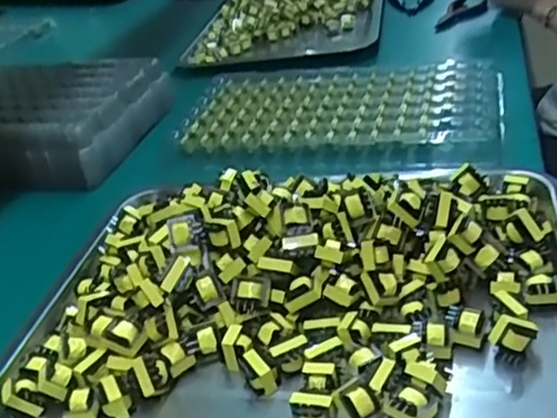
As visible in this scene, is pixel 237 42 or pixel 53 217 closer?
pixel 53 217

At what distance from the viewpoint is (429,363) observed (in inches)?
15.70

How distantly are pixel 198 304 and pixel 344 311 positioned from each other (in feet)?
0.34

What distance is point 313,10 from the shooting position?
1.09 metres

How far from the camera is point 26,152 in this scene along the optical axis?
70.9 centimetres

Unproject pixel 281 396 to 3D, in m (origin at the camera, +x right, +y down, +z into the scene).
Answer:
(0.002, 0.118, 0.426)

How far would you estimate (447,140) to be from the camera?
638 millimetres

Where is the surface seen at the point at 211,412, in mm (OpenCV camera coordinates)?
(-43, 130, 434)

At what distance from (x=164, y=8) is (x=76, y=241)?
2.608 ft

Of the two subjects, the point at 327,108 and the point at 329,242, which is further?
the point at 327,108

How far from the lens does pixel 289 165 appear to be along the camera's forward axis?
0.70 meters

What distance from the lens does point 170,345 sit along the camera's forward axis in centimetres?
45.3

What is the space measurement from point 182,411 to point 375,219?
0.604 ft

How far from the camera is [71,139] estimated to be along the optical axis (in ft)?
2.26

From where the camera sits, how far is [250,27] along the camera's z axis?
104.5 cm

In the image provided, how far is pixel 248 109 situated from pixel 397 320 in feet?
1.36

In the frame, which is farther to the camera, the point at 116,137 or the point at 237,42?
the point at 237,42

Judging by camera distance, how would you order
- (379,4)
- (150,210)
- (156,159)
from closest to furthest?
1. (150,210)
2. (156,159)
3. (379,4)

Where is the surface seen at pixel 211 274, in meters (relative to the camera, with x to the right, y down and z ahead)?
(-0.047, 0.045, 0.473)

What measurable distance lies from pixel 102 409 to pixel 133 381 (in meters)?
0.03

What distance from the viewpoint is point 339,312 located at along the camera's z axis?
45.0cm

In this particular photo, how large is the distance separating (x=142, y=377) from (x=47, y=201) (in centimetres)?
36.4

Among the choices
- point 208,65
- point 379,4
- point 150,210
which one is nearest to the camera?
point 150,210
